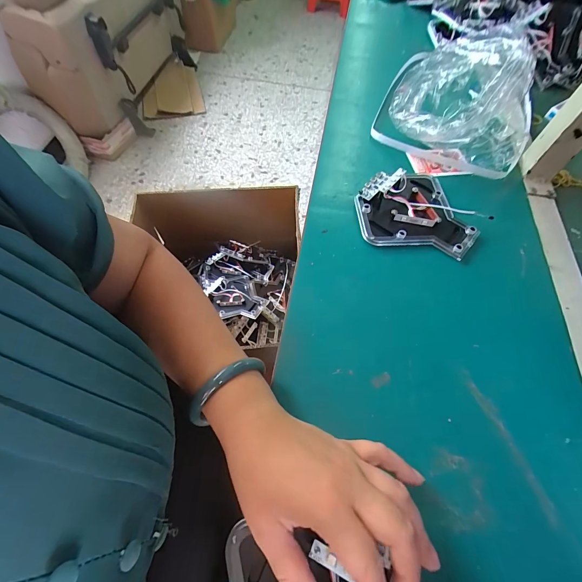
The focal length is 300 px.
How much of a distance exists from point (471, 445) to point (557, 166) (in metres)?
0.416

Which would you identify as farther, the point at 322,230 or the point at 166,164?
the point at 166,164

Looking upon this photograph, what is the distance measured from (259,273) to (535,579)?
2.175ft

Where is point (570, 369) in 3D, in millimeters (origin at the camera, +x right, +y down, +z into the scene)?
(281, 79, 303)

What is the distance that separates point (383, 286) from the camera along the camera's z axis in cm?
34.3

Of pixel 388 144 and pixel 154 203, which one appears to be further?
pixel 154 203

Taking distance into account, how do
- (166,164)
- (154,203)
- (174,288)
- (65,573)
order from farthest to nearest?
(166,164) → (154,203) → (174,288) → (65,573)

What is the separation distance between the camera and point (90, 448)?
0.488 ft

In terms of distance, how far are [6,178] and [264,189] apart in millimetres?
591

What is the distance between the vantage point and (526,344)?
0.314 meters

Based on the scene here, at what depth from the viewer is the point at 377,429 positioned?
0.271m

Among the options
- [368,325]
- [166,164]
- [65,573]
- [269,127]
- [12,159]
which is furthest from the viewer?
[269,127]

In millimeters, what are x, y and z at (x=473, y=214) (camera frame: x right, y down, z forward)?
(230, -97, 379)

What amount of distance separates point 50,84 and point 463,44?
156.7 cm

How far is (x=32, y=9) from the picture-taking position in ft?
3.498

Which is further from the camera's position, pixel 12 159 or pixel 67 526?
pixel 12 159

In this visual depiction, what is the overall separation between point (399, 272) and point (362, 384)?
0.140 meters

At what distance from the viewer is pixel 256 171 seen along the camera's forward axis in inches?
61.01

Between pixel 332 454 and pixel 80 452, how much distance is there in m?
0.147

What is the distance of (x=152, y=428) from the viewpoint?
179 mm

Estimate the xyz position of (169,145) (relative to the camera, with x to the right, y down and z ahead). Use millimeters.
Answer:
(-654, -782, 1612)

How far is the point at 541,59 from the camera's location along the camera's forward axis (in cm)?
60.0

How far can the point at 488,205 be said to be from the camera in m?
0.420
